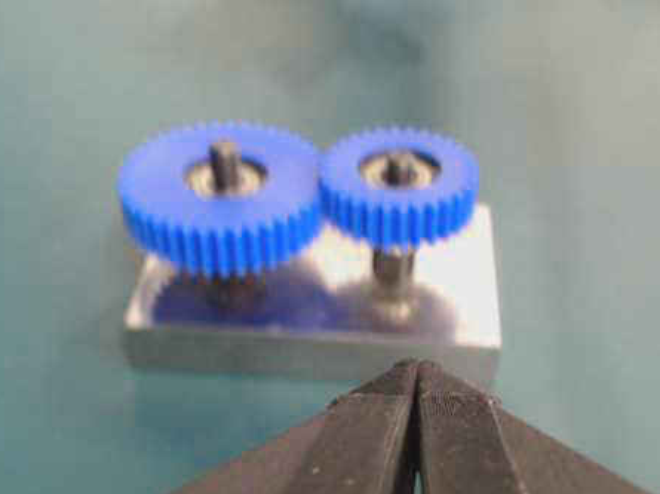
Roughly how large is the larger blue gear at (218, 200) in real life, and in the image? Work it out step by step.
Physical span ≈ 7.6 cm
Opposite edges: (120, 200), (318, 200)
Span in the image = 318 - 120 = 198 px
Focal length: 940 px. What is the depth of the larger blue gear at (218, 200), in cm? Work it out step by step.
Distance from the camera = focal length × physical span / span in the image = 940 × 7.6 / 198 = 36.1 cm
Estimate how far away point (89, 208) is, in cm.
47.1
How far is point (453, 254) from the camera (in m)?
0.431
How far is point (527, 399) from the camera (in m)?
0.397
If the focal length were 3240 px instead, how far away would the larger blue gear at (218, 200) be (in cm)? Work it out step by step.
Distance from the camera = focal length × physical span / span in the image = 3240 × 7.6 / 198 = 124.4 cm
